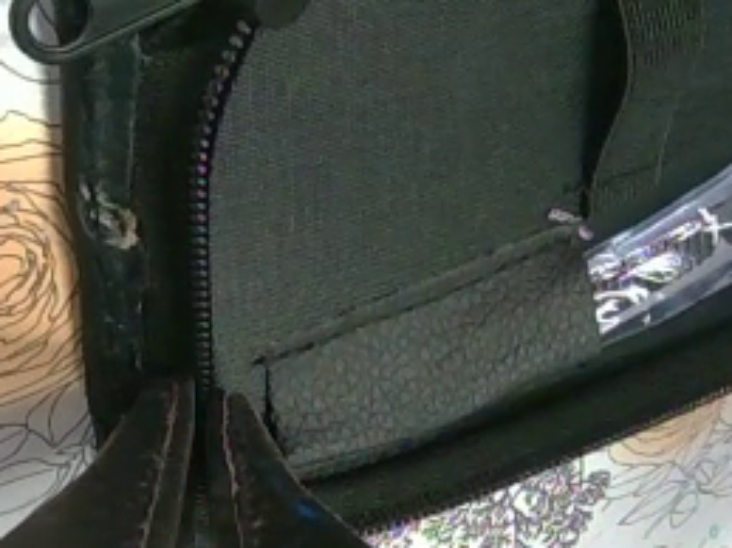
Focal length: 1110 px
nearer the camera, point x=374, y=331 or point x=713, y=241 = point x=374, y=331
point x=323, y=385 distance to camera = 16.2 centimeters
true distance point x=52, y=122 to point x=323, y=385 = 5.9 centimeters
